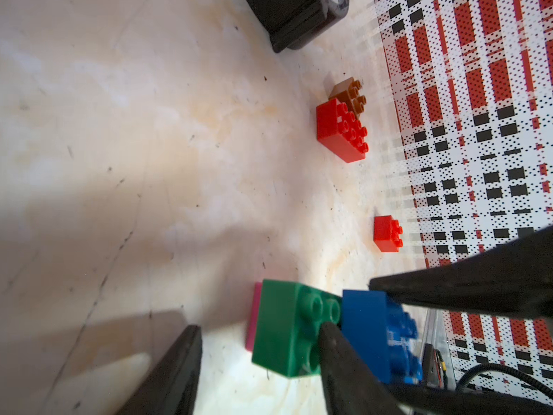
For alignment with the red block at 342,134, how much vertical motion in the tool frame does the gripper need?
up by 45 millimeters
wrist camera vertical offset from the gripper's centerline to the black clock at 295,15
up by 120 millimeters
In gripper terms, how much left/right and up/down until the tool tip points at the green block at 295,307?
right by 15 millimeters; up by 9 millimeters
